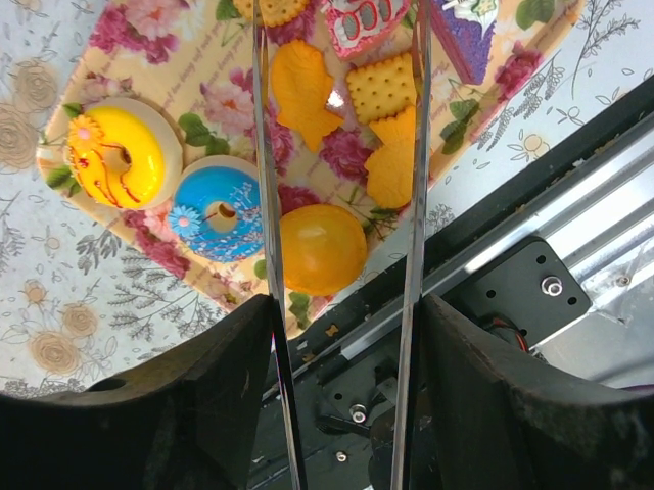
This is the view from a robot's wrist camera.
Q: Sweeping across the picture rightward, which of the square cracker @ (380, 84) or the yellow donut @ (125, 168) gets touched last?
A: the square cracker
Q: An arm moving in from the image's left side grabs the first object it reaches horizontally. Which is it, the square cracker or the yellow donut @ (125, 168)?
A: the yellow donut
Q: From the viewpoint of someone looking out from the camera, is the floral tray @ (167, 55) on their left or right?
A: left
